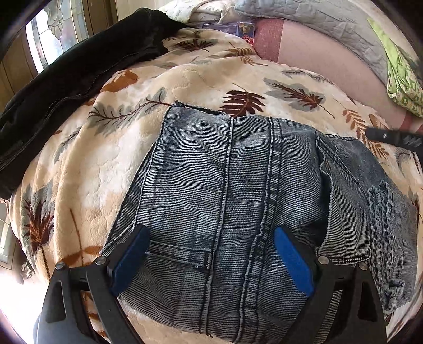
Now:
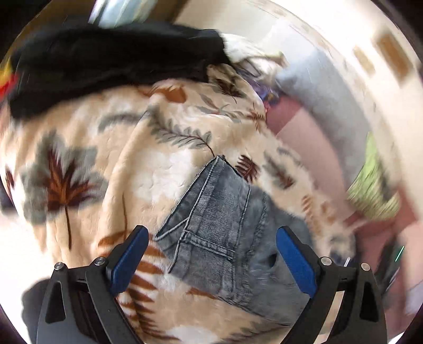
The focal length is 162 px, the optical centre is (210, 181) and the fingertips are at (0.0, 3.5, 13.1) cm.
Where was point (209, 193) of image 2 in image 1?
[160, 162]
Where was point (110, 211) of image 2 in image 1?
[56, 234]
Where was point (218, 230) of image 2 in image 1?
[179, 219]
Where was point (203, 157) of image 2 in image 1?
[158, 118]
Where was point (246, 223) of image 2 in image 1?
[235, 186]
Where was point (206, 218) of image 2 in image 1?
[159, 204]
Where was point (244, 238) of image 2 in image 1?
[234, 215]
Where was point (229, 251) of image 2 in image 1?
[197, 252]
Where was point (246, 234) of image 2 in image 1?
[239, 206]
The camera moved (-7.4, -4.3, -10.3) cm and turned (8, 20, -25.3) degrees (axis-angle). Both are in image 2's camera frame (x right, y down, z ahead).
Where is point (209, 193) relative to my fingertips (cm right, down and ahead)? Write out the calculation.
Same point in image 1: (160, 162)
Lens distortion: small
With the camera's turn undone = (160, 162) rotated by (-8, -20, 25.3) degrees = (102, 146)
Parallax in x = 102 - 209 = -107 px
Pixels from centre = 102 - 210 = -108 px
Depth = (focal length * move right - pixels from centre * move ahead) / parallax = (162 * (-7.4) - (-108) * (-10.3)) / (-107) = (-1198.8 - 1112.4) / (-107) = -2311.2 / (-107) = 21.6 cm
Right of the camera = (x - centre x) * depth / focal length = (209 - 210) * 21.6 / 162 = -0.1 cm
Down from the camera = (y - centre y) * depth / focal length = (193 - 181) * 21.6 / 162 = 1.6 cm
Offset = (right, down, depth) - fingertips = (-0.1, 1.6, 21.6) - (0.0, 3.5, 13.1) = (-0.1, -1.9, 8.5) cm
Between the fingers? no
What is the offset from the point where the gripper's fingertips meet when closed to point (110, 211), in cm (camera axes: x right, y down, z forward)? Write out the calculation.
Same point in image 1: (56, 234)
Lens distortion: too large to triangulate
Depth by eye ~ 13.7 cm
Right of the camera ~ -9.9 cm
Down from the camera ~ 3.0 cm
Offset = (right, down, depth) - fingertips = (-9.9, 3.0, 13.7) - (0.0, 3.5, 13.1) = (-9.9, -0.5, 0.6) cm
Between the fingers? no
